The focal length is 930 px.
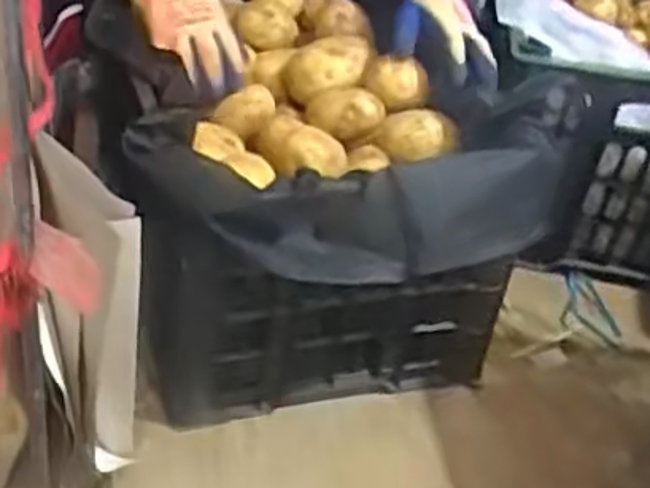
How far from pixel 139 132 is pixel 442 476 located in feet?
1.419

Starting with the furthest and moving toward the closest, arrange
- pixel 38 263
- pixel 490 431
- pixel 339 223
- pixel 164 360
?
pixel 490 431, pixel 164 360, pixel 339 223, pixel 38 263

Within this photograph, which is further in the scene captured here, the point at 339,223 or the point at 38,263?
the point at 339,223

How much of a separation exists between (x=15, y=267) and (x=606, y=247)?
2.460 feet

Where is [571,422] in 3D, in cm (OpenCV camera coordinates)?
(23.6, 17.2, 97.3)

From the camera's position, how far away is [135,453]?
84.1 cm

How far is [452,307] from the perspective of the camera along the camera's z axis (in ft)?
2.966

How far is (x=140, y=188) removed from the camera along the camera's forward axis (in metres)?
0.734

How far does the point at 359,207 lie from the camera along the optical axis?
2.467 feet

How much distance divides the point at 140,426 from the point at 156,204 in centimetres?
24.0

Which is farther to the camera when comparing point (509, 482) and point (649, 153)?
point (649, 153)

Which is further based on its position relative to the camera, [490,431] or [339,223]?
[490,431]

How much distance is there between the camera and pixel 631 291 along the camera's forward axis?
43.45 inches

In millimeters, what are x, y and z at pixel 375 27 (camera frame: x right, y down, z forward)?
(54, -243, 1038)

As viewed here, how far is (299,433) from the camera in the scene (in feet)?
2.982

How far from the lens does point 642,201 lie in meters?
1.061

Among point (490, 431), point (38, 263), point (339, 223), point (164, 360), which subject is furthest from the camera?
point (490, 431)

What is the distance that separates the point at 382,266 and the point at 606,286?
1.442 ft

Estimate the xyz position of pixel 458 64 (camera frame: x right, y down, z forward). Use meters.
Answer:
(0.126, -0.175, 0.911)

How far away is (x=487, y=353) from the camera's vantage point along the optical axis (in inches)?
39.96

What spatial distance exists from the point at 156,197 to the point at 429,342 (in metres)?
0.344

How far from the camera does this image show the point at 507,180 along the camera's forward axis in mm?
761

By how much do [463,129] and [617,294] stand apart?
0.332 metres
